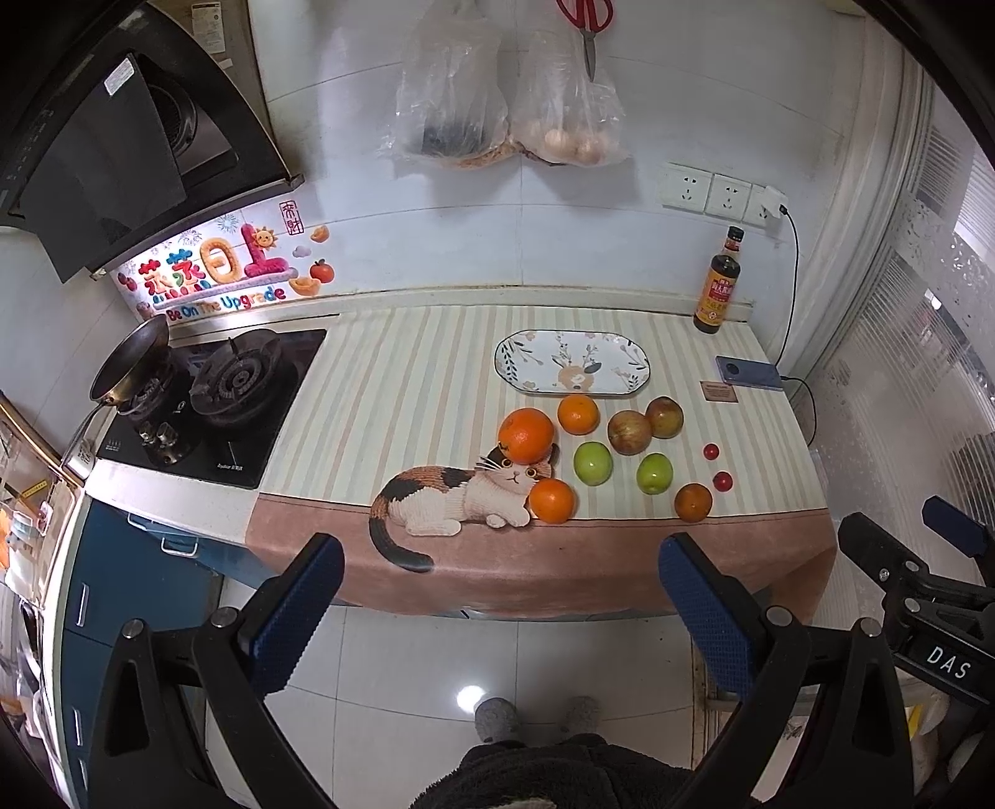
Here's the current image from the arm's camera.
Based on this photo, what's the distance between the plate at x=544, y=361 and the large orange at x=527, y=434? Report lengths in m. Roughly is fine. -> 0.21
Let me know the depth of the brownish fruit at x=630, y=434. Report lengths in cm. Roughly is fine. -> 52
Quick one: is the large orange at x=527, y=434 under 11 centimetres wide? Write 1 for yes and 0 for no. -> 1
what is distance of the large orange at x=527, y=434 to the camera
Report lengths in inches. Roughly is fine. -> 20
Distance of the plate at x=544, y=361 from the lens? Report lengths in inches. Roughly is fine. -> 27
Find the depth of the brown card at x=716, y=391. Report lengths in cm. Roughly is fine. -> 63
